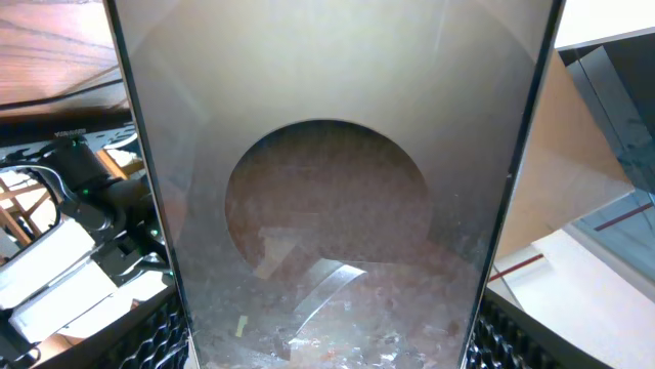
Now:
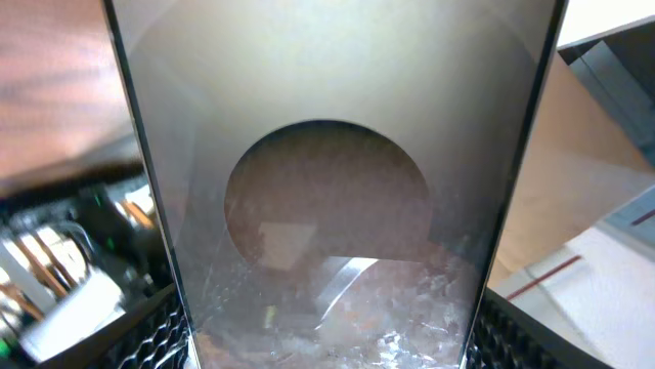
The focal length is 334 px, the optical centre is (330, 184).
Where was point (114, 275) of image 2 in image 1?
[87, 226]
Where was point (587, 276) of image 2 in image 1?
[547, 273]
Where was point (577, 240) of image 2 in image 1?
[544, 240]
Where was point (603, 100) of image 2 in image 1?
[592, 107]
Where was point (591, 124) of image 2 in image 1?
[577, 128]
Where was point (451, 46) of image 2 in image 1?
moved
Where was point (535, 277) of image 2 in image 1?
[499, 271]
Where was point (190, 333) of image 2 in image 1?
moved
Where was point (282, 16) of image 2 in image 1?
moved
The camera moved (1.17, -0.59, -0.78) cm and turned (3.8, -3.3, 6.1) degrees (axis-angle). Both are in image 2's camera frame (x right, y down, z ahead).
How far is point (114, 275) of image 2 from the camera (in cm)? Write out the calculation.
Same point in image 1: (87, 226)
Lens distortion: small
With the camera's turn undone = (87, 226) rotated by (-3.8, 3.3, -6.1) degrees = (119, 271)
Shift in x = 119 - 114 = 5 px, too small to triangulate
Depth ≈ 42.6 cm
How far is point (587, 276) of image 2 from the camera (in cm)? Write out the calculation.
Same point in image 1: (547, 273)
Lens distortion: small
With the camera's turn undone = (547, 273) rotated by (-3.8, 3.3, -6.1) degrees = (590, 275)
Shift in x = 590 - 587 = 3 px, too small to triangulate
Depth ≈ 242.9 cm
